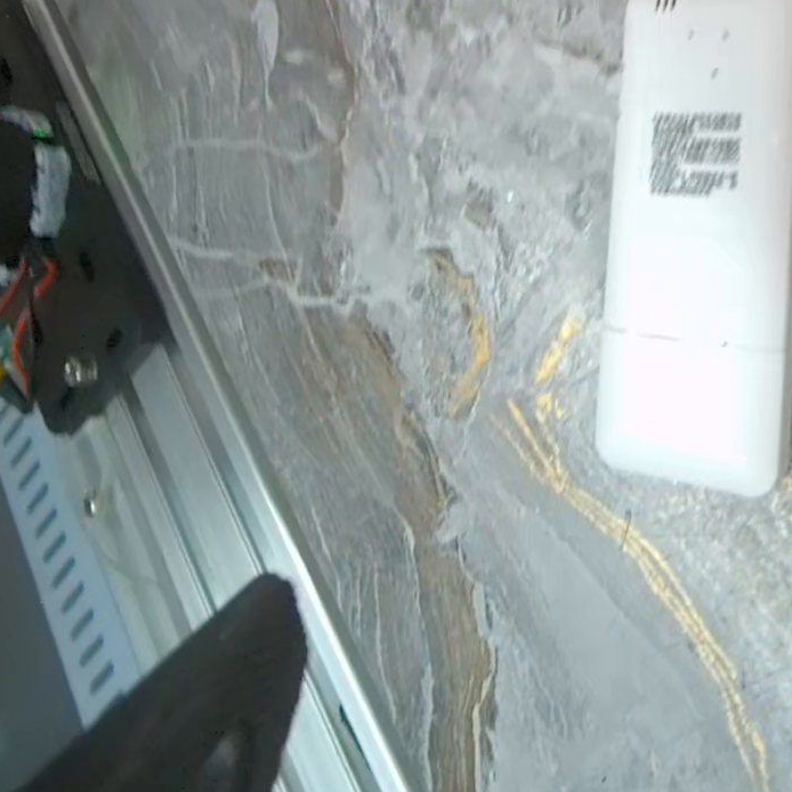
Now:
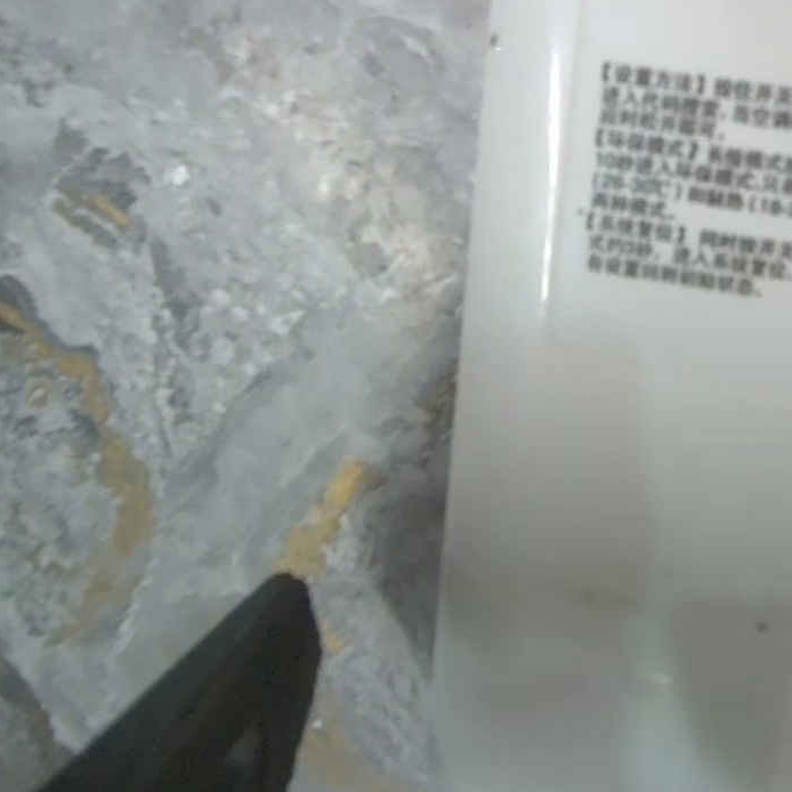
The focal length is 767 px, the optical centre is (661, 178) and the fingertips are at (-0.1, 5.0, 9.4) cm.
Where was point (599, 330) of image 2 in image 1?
[655, 217]
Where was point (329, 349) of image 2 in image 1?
[562, 265]
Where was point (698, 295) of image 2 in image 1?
[691, 198]
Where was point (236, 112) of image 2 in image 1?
[532, 167]
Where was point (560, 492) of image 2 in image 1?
[644, 290]
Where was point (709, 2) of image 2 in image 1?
[687, 89]
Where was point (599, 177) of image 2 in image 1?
[653, 157]
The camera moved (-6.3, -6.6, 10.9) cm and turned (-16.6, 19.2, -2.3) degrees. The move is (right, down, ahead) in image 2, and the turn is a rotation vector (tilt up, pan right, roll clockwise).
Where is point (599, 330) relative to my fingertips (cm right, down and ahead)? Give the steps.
Match in image 1: (655, 217)
Lens distortion: small
Without the rotation = (655, 217) rotated by (16.6, -19.2, 2.3) degrees = (384, -22)
Disparity in y = -22 − 330 = -352 px
Pixels from centre = -22 − 178 = -200 px
Depth = (focal length × move down − pixels from centre × move ahead) ÷ disparity = (767 × (-6.6) − (-200) × 10.9) ÷ (-352) = (-5062.2 − (-2180)) ÷ (-352) = -2882.2 ÷ (-352) = 8.2 cm
Right of the camera = (x − centre x) × depth ÷ focal length = (599 − 661) × 8.2 ÷ 767 = -0.7 cm
Down from the camera = (y − centre y) × depth ÷ focal length = (330 − 178) × 8.2 ÷ 767 = 1.6 cm
From the fingertips = (right, down, depth) − fingertips = (-0.7, 1.6, 8.2) − (-0.1, 5.0, 9.4) = (-0.6, -3.4, -1.2) cm
Between the fingers? no
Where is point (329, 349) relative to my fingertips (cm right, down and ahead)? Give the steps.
Match in image 1: (562, 265)
Lens distortion: small
Without the rotation = (562, 265) rotated by (16.6, -19.2, 2.3) degrees = (274, 26)
Disparity in y = 26 − 349 = -323 px
Pixels from centre = 26 − 178 = -152 px
Depth = (focal length × move down − pixels from centre × move ahead) ÷ disparity = (767 × (-6.6) − (-152) × 10.9) ÷ (-323) = (-5062.2 − (-1656.8)) ÷ (-323) = -3405.4 ÷ (-323) = 10.5 cm
Right of the camera = (x − centre x) × depth ÷ focal length = (329 − 661) × 10.5 ÷ 767 = -4.5 cm
Down from the camera = (y − centre y) × depth ÷ focal length = (349 − 178) × 10.5 ÷ 767 = 2.3 cm
From the fingertips = (right, down, depth) − fingertips = (-4.5, 2.3, 10.5) − (-0.1, 5.0, 9.4) = (-4.4, -2.7, 1.1) cm
Between the fingers? no
